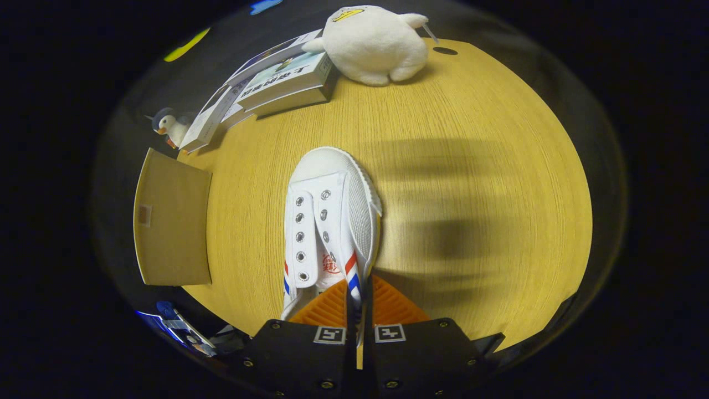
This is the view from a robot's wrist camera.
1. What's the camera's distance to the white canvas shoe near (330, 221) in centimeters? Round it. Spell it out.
thirteen centimetres
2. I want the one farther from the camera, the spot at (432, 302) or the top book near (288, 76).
the top book near (288, 76)
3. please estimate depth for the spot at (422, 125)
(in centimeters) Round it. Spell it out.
twenty centimetres
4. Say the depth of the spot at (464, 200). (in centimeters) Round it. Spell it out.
seventeen centimetres
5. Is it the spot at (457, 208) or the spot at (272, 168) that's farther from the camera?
the spot at (272, 168)
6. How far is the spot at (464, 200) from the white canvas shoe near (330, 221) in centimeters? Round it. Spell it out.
fourteen centimetres
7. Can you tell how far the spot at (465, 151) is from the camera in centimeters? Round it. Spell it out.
eighteen centimetres
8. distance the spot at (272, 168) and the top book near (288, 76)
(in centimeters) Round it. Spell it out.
sixteen centimetres
